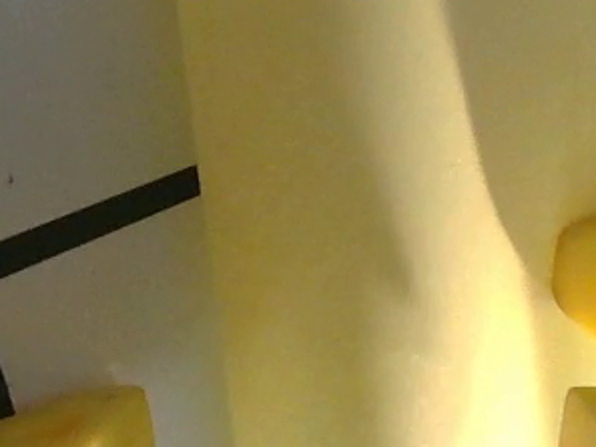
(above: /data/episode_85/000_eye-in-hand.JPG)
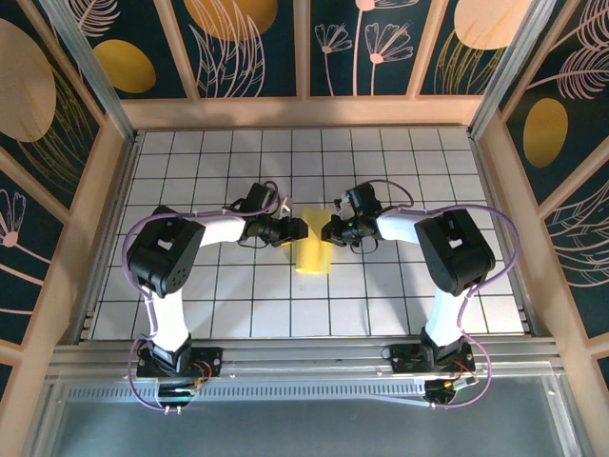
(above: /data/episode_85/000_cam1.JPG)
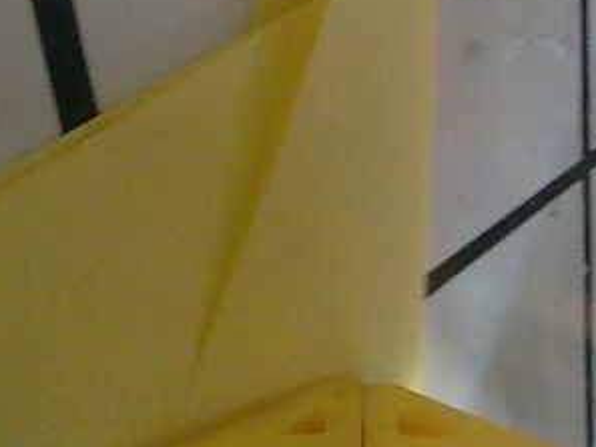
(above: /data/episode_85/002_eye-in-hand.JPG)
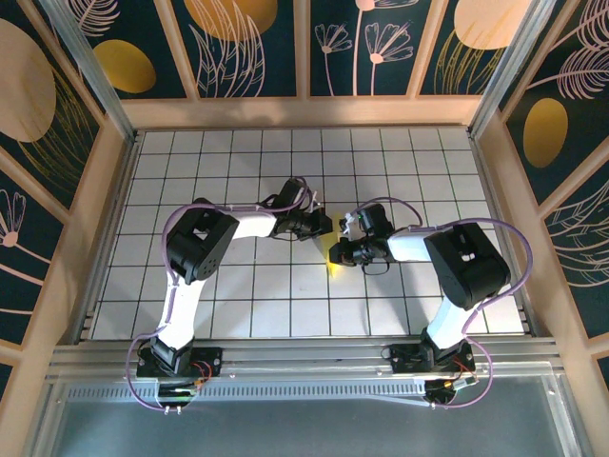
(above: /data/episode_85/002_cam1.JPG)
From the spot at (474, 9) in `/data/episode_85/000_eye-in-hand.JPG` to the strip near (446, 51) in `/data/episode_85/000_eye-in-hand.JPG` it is 7 mm.
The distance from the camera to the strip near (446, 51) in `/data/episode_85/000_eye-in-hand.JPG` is 102 mm.
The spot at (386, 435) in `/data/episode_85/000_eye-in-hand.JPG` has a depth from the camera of 118 mm.
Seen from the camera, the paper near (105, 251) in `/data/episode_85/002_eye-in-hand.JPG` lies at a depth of 75 mm.
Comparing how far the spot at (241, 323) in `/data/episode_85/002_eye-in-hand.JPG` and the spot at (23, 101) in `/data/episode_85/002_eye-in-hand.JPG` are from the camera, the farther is the spot at (241, 323) in `/data/episode_85/002_eye-in-hand.JPG`.
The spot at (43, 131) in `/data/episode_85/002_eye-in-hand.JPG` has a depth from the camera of 69 mm.
